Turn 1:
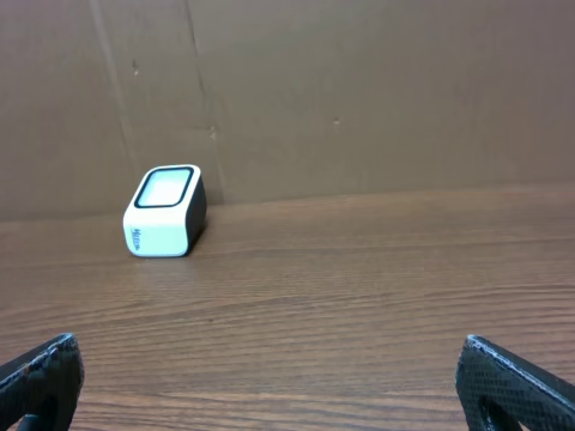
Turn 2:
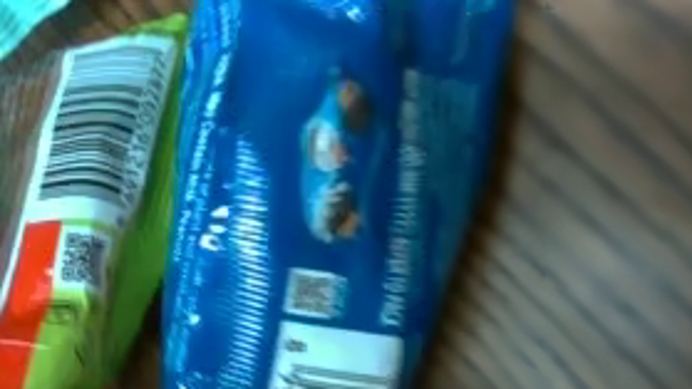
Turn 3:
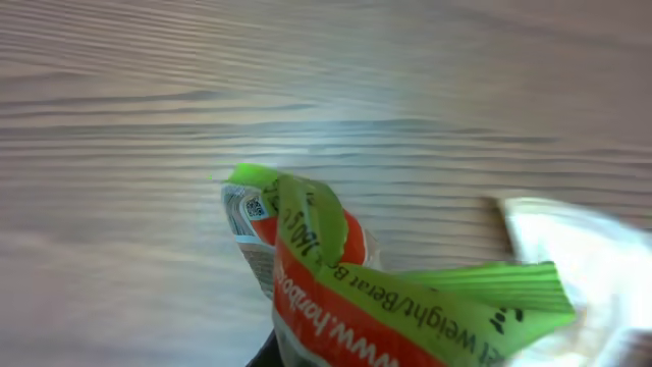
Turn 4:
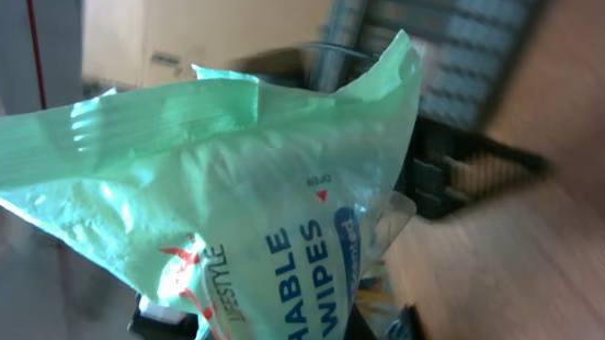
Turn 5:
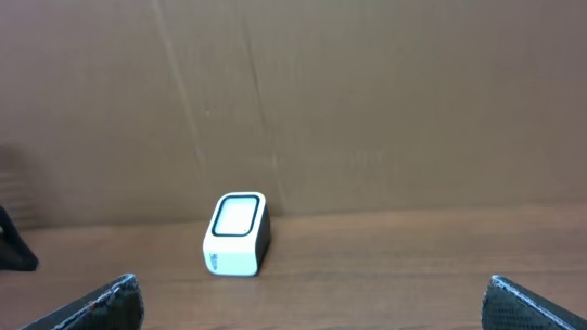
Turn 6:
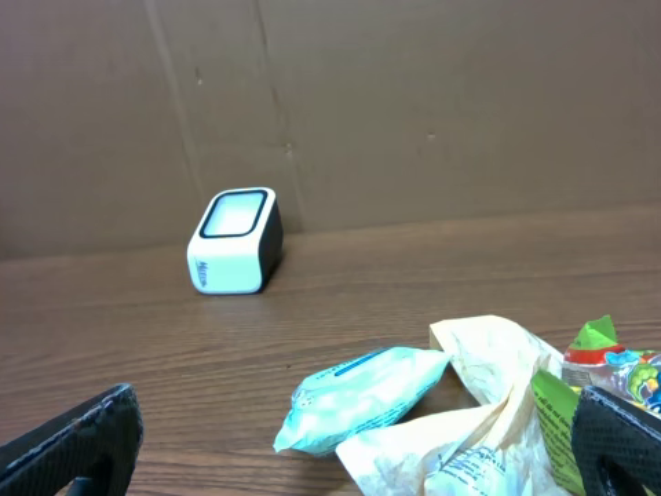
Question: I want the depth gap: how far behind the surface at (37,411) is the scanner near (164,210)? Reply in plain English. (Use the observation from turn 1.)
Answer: The scanner near (164,210) is farther from the camera than the surface at (37,411) by 0.420 m.

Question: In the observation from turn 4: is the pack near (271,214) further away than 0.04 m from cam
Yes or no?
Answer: Yes

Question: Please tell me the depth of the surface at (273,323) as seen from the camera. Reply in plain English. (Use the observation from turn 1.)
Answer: The depth of the surface at (273,323) is 0.376 m.

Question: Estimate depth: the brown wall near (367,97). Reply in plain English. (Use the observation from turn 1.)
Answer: Relative to the camera, the brown wall near (367,97) sits at a depth of 0.567 m.

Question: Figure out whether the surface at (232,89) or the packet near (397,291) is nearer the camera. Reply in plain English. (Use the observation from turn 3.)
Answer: Comparing how far the packet near (397,291) and the surface at (232,89) are from the camera, the nearer is the packet near (397,291).

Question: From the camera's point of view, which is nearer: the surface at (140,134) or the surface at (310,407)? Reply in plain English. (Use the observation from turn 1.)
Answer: The surface at (140,134) and the surface at (310,407) differ in depth, and the closer of them is the surface at (310,407).

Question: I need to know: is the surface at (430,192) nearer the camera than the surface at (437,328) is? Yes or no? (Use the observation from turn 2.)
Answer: Yes

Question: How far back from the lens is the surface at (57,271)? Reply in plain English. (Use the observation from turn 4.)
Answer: By my estimate, the surface at (57,271) is 2.539 m from the camera.

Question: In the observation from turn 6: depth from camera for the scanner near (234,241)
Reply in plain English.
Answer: The range from the camera to the scanner near (234,241) is 0.511 m.

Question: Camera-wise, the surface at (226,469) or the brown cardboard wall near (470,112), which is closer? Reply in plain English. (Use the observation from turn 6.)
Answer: Between the brown cardboard wall near (470,112) and the surface at (226,469), the nearer to the camera turns out to be the surface at (226,469).

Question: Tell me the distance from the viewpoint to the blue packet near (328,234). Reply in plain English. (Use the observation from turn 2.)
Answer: The camera depth at the blue packet near (328,234) is 0.105 m.

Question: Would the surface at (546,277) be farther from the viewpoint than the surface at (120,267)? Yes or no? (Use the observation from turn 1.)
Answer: No

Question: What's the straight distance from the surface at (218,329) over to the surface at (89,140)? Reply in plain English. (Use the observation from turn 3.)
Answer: Taking depth into account, the surface at (218,329) and the surface at (89,140) are 0.171 m apart.

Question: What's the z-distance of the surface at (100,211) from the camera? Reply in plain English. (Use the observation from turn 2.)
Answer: The surface at (100,211) has a depth from the camera of 0.133 m.

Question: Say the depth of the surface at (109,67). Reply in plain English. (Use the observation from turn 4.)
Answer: Seen from the camera, the surface at (109,67) lies at a depth of 0.899 m.

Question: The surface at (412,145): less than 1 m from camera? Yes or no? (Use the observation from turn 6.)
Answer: Yes

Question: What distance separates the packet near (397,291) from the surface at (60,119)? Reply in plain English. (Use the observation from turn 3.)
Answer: Taking depth into account, the packet near (397,291) and the surface at (60,119) are 0.282 m apart.

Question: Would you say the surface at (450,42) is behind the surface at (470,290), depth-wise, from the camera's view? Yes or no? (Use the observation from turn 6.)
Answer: Yes

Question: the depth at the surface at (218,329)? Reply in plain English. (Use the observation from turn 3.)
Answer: The distance from the camera to the surface at (218,329) is 0.244 m.

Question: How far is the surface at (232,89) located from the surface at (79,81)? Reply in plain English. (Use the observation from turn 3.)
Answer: As the crow flies, the surface at (232,89) to the surface at (79,81) is 0.114 m.

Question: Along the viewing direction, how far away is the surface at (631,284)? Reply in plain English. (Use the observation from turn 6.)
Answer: The camera sees the surface at (631,284) at a depth of 0.413 m.

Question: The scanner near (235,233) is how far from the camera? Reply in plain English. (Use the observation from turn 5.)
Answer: The distance between the lens and the scanner near (235,233) is 0.569 m.

